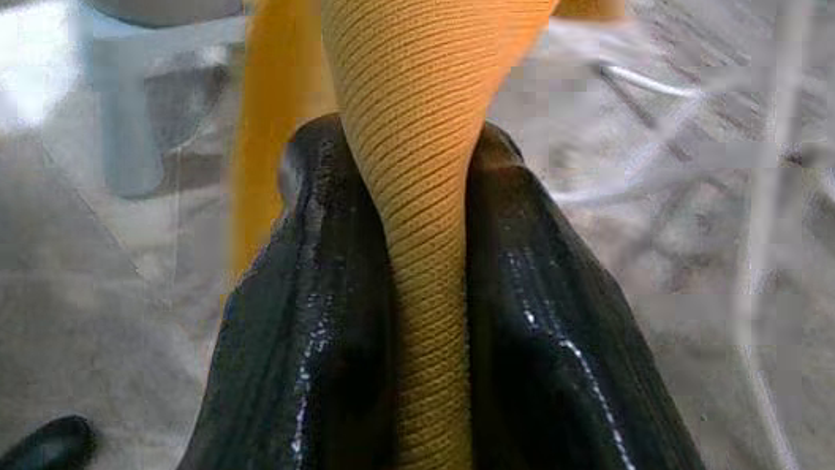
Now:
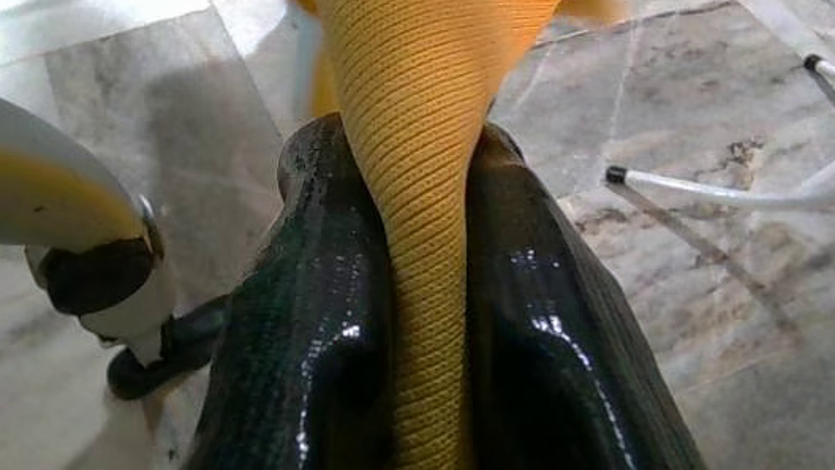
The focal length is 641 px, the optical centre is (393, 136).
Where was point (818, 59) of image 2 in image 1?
[606, 64]
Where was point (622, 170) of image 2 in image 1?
hidden
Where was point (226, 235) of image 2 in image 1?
[40, 340]
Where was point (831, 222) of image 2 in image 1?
[644, 208]
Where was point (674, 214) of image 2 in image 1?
hidden
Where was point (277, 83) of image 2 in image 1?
[81, 152]
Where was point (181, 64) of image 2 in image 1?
out of view
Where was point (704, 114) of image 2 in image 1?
[524, 126]
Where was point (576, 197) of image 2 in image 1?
hidden
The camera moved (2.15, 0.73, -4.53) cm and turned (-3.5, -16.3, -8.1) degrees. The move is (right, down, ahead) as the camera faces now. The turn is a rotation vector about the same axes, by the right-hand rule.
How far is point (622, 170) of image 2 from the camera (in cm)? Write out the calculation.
Same point in image 1: hidden, so can't triangulate
Depth ~ 94.5 cm
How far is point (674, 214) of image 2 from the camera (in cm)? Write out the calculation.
Same point in image 1: hidden, so can't triangulate
Depth ~ 93.0 cm
